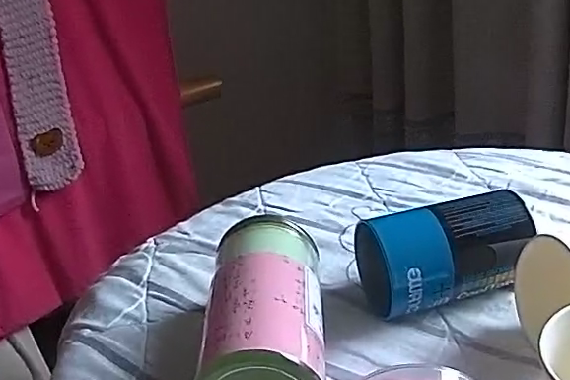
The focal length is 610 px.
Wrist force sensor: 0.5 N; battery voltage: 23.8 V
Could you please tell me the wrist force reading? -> It is 0.5 N.
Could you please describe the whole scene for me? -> Several containers rest on a table covered with a pale, patterned cloth, including one lying on its side and a couple of cream-coloured, rounded items at the right edge. Bright pink fabric with a knitted, buttoned strap hangs at the left. Greyish curtains fill the dim background.
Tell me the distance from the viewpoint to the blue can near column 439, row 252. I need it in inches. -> 14.4
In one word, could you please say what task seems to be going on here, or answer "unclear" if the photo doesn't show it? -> Unclear
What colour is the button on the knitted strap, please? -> The button is brown.
